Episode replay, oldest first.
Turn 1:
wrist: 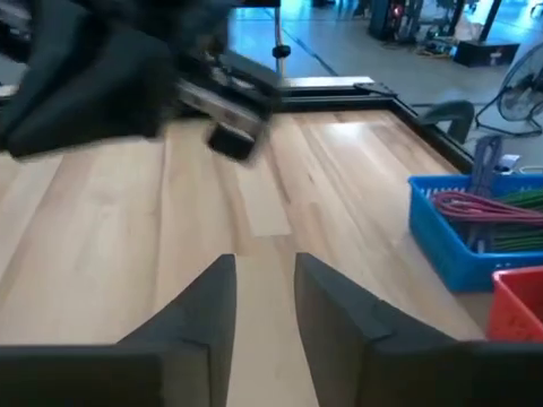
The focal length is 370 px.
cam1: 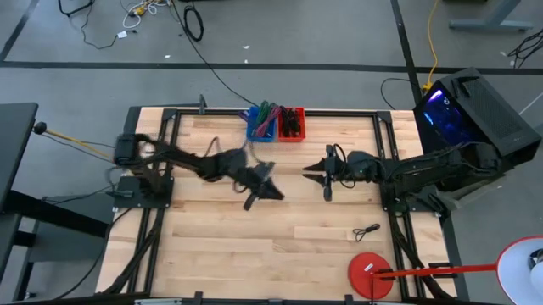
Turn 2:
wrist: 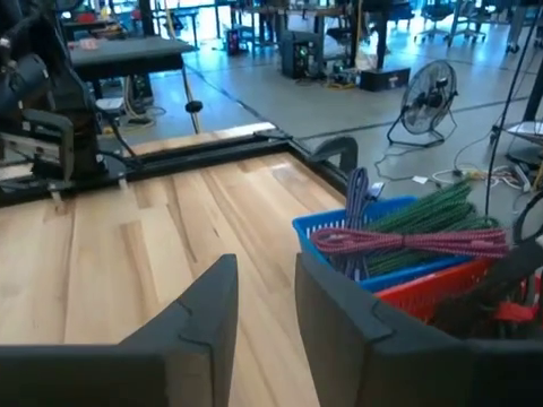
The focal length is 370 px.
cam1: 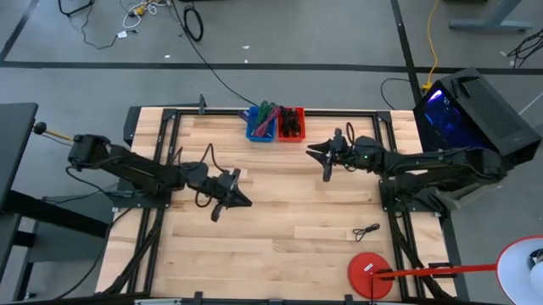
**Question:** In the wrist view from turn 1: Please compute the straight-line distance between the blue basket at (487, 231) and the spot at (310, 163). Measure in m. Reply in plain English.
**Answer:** From the blue basket at (487, 231) to the spot at (310, 163) it is 0.229 m.

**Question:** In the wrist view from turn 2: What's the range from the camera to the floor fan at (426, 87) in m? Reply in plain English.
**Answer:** Measured from the camera, the floor fan at (426, 87) is 2.901 m away.

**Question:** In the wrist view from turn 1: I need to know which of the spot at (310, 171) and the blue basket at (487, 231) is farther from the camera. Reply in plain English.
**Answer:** Measured from the camera, the farther of the spot at (310, 171) and the blue basket at (487, 231) is the spot at (310, 171).

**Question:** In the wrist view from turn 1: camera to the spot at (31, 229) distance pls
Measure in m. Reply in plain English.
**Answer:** The spot at (31, 229) has a depth from the camera of 0.353 m.

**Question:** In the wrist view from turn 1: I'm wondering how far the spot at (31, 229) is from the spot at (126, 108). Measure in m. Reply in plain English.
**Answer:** The segment joining the spot at (126, 108) and the spot at (31, 229) has a length of 0.256 m.

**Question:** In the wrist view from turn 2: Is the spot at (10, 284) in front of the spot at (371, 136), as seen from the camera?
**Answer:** Yes.

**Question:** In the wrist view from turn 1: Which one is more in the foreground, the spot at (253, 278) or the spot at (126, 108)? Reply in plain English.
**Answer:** Weighing the spot at (253, 278) against the spot at (126, 108) for camera distance, the nearer is the spot at (126, 108).

